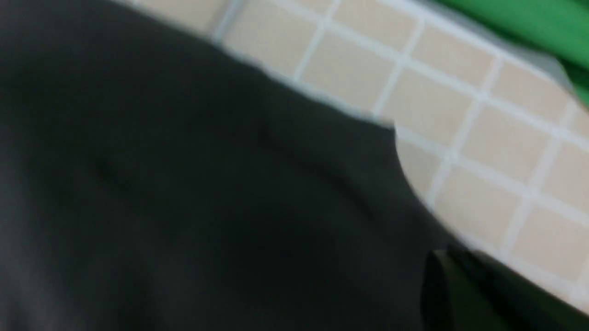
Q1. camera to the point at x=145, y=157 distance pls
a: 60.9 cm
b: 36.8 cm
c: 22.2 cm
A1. c

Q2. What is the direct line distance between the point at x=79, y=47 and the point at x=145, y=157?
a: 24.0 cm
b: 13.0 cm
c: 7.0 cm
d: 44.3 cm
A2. c

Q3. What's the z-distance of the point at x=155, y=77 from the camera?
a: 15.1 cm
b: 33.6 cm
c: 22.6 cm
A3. c

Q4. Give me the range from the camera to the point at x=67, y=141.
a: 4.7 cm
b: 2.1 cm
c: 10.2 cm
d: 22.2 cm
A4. d

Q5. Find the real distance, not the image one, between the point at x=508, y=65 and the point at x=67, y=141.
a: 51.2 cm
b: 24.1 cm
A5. b

